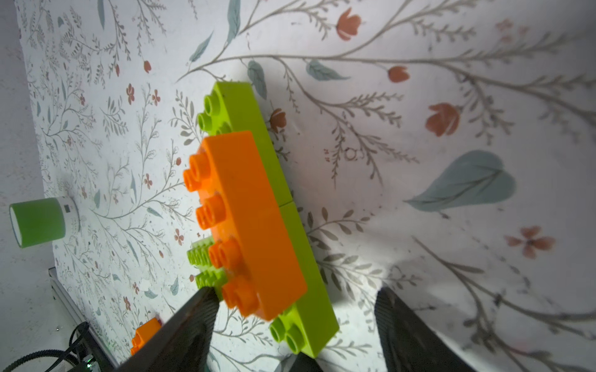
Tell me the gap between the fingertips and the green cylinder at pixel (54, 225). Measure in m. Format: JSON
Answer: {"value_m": 0.414}
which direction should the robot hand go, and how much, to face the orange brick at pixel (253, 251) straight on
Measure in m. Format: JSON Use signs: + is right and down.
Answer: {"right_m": -0.017, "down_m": -0.031}
